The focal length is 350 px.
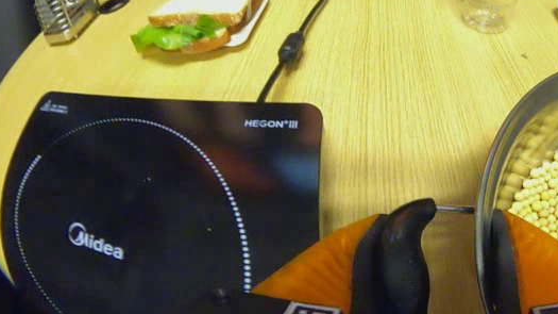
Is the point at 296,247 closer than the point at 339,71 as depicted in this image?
Yes

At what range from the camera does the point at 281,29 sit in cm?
37.1

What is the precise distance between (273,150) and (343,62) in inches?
6.50

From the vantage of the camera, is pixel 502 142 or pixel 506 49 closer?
pixel 502 142

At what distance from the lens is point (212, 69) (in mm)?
346

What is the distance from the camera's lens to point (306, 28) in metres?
0.364

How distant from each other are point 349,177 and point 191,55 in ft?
0.767

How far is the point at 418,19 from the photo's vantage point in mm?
351

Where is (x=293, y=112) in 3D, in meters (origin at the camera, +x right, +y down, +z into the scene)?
(0.010, -0.034, 0.228)

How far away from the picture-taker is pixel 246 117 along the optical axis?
0.231m

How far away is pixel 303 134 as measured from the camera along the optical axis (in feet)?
0.708

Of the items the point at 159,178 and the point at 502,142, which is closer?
the point at 502,142

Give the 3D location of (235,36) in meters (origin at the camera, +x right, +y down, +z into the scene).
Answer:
(-0.055, -0.140, 0.353)

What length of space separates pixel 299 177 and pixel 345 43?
0.707ft

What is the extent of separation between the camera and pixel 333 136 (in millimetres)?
274

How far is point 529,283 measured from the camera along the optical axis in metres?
0.080

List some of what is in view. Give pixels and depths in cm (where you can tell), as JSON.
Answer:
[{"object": "black induction cooktop", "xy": [148, 205]}, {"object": "wooden table", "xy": [391, 79], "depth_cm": 30.1}, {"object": "metal holder", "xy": [63, 4]}, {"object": "plate", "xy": [248, 28], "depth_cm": 36.1}]

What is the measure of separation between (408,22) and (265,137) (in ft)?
0.865
